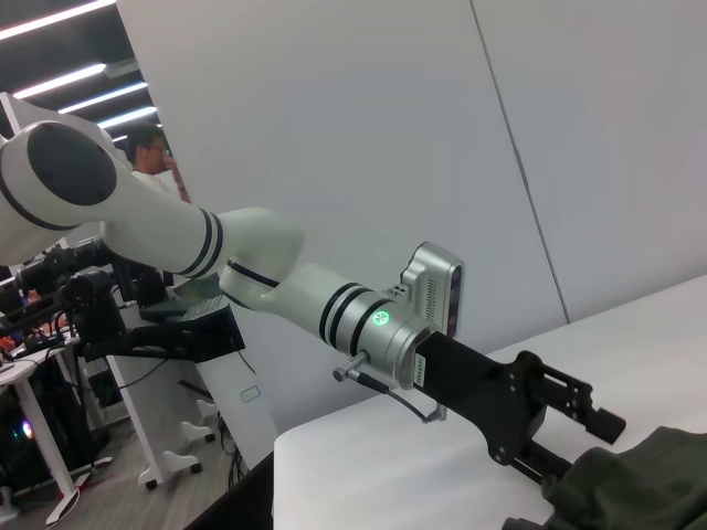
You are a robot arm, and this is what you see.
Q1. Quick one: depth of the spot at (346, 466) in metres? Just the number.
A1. 0.647

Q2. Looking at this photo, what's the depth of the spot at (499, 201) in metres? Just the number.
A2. 0.849

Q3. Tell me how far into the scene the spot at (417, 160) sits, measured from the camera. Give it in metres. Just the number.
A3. 0.830

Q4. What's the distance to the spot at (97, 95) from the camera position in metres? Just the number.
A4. 4.956

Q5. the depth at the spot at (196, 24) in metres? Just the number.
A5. 0.789

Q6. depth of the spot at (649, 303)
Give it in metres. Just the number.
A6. 0.834

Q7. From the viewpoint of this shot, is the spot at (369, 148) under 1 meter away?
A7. yes

